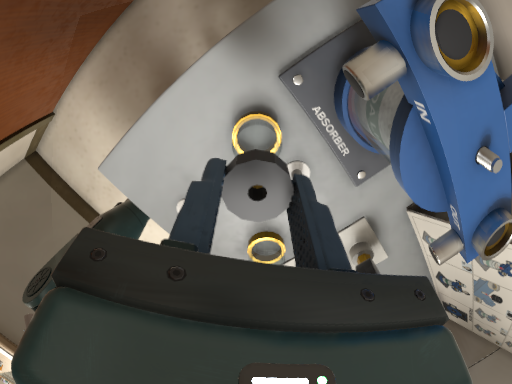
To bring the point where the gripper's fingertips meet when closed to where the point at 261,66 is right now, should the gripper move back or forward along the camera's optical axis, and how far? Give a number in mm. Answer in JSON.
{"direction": "forward", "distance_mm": 68}

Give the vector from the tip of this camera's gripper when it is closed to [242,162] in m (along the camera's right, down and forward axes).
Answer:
(-0.008, -0.009, -0.020)

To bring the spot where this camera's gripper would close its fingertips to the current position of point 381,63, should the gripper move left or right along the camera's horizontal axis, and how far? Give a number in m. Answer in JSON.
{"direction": "right", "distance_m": 0.050}

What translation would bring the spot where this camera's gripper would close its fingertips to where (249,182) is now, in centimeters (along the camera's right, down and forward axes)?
(-0.4, 0.1, -1.5)

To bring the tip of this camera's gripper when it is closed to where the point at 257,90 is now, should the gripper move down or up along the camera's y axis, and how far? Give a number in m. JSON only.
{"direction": "up", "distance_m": 0.089}

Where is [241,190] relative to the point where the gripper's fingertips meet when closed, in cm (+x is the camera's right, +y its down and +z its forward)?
(-0.9, 0.6, -1.3)

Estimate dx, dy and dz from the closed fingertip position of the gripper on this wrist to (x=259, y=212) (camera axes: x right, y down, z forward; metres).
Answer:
(0.001, 0.018, -0.005)

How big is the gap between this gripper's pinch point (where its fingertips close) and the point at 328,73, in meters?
0.137

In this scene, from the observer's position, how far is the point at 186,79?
0.226m

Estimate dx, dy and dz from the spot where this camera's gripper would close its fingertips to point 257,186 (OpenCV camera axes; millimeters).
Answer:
(0, 3, 5)

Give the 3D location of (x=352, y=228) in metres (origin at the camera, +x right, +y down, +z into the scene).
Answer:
(0.124, 0.047, 0.317)

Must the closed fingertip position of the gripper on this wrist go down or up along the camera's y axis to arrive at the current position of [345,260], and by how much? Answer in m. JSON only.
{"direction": "down", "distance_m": 0.032}

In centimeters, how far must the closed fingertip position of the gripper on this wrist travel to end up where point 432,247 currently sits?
13.6

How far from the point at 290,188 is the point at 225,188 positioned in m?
0.035

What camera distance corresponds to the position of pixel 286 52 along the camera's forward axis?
21.3 centimetres

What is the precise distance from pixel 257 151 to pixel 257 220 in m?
0.040

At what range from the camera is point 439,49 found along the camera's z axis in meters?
0.075

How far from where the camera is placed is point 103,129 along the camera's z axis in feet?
3.437

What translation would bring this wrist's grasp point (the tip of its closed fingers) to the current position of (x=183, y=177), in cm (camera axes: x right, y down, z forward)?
(-8.1, -1.0, 12.9)

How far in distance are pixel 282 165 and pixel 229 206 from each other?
1.47 inches
